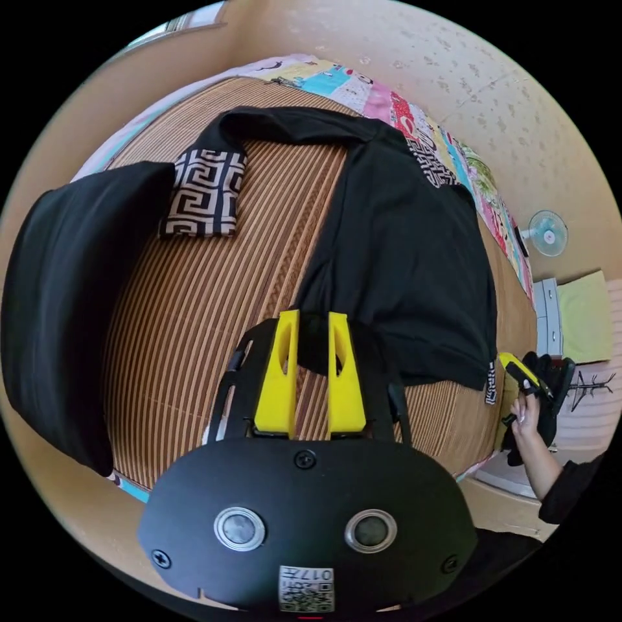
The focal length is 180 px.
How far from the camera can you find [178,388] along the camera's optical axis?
0.512 feet

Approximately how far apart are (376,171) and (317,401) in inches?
15.17

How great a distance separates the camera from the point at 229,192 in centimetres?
18.0

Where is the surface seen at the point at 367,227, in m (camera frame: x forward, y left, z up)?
(0.237, -0.078, 0.129)

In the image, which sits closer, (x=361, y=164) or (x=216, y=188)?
(x=216, y=188)

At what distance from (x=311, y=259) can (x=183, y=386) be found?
0.210 meters

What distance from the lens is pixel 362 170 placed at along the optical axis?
24.7 centimetres

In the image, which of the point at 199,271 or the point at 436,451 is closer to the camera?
the point at 199,271

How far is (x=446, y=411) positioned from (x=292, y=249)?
392 mm

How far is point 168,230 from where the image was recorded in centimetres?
15.0

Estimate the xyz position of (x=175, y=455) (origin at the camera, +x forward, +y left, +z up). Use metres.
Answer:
(0.139, 0.162, -0.162)

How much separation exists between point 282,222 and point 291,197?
0.047 meters

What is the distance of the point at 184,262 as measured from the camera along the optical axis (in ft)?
0.562

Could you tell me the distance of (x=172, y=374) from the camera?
0.510ft

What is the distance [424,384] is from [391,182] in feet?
1.164

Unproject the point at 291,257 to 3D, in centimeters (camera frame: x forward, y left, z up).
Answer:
(21.6, 2.6, 7.3)

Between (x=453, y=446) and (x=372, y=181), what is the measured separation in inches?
22.40

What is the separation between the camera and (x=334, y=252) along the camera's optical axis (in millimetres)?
226

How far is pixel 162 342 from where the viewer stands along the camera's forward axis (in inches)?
6.14

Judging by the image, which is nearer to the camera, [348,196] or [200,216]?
[200,216]

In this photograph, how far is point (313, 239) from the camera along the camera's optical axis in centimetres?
22.9
